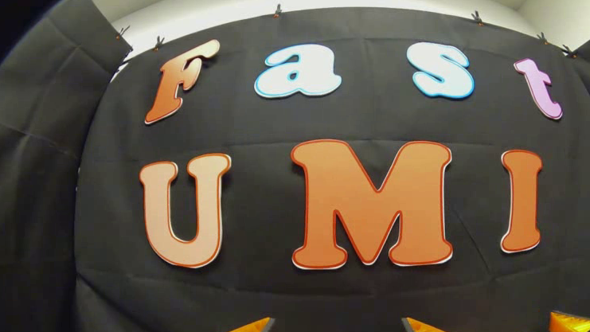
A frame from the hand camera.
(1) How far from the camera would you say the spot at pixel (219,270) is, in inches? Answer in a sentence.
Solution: In camera coordinates, the spot at pixel (219,270) has a depth of 24.6 inches.
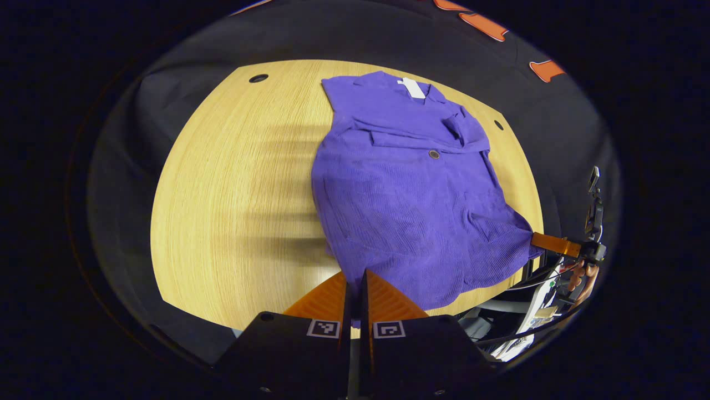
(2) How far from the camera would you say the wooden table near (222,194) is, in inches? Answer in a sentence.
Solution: In camera coordinates, the wooden table near (222,194) has a depth of 9.8 inches.
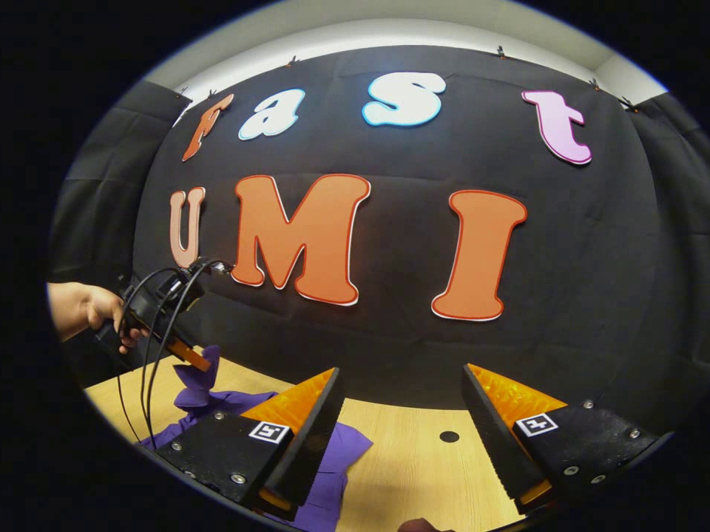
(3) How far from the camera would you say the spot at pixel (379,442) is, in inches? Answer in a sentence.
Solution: In camera coordinates, the spot at pixel (379,442) has a depth of 18.1 inches.
